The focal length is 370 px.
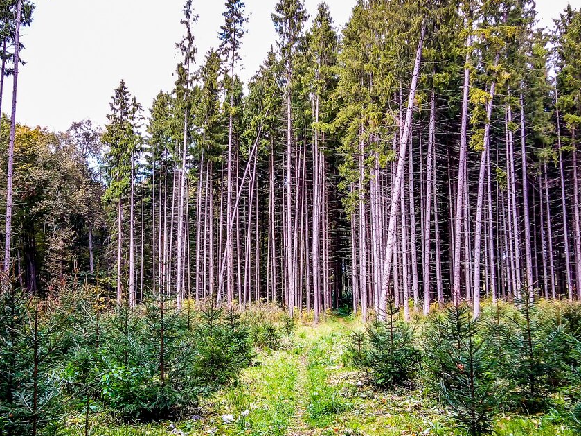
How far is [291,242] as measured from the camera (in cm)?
3079

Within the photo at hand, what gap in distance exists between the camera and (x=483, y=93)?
1612 cm

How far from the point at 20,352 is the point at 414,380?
29.4 ft

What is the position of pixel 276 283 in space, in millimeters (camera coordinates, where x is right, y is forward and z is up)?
(-1746, 42607, -7438)

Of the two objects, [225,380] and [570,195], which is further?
[570,195]

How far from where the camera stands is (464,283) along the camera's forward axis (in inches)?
1326

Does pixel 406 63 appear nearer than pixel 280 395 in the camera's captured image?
No

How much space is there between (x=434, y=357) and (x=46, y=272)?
4167 cm

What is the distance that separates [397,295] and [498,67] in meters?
14.9

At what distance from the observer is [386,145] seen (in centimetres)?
2295

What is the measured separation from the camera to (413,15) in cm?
1649

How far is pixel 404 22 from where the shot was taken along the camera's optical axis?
16.9m

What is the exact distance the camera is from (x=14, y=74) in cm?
1664

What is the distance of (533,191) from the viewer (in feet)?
116

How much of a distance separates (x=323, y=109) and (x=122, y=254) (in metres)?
26.8

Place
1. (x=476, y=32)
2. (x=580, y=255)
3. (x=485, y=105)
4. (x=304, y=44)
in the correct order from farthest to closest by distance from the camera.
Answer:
(x=580, y=255) → (x=304, y=44) → (x=485, y=105) → (x=476, y=32)

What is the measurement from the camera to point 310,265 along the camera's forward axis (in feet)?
129

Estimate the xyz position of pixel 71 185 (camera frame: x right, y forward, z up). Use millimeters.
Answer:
(-23089, 37180, 3441)

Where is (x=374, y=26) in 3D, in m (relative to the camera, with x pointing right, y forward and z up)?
(3.95, 17.73, 9.11)

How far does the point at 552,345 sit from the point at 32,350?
8.87 meters

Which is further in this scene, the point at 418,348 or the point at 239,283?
the point at 239,283

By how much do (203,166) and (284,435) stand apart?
29.2 meters

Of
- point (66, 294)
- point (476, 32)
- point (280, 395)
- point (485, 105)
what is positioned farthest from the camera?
point (485, 105)
